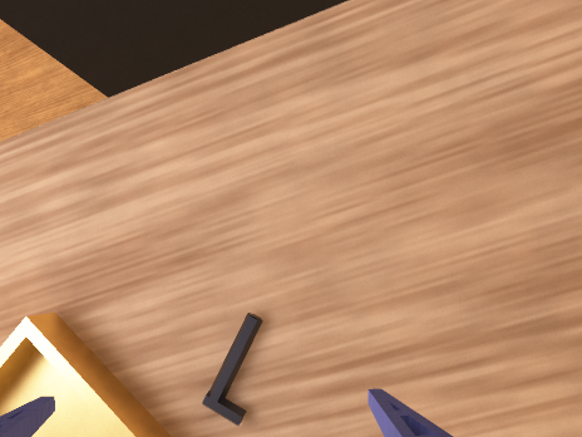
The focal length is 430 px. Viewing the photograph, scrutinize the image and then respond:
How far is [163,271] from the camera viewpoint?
0.834 feet

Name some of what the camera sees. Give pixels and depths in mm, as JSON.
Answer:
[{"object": "hex key", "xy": [231, 372], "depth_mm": 233}]

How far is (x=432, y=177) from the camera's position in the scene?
24.1 cm

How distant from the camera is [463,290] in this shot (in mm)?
232

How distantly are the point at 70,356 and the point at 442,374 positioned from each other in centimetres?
20.6

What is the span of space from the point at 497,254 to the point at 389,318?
0.066 m

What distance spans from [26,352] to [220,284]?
4.94 inches

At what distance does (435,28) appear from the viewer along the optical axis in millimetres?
251

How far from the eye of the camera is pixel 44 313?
0.261 meters

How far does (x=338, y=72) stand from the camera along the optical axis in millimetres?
255

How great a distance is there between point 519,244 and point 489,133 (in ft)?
0.201

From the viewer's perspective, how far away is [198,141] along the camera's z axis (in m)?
0.262

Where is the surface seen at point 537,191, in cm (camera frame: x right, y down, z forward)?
(12.9, -1.4, 23.3)

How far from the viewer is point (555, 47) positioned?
0.241 metres

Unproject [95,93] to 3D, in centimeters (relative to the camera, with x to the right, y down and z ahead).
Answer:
(-61.5, -39.2, 132.3)
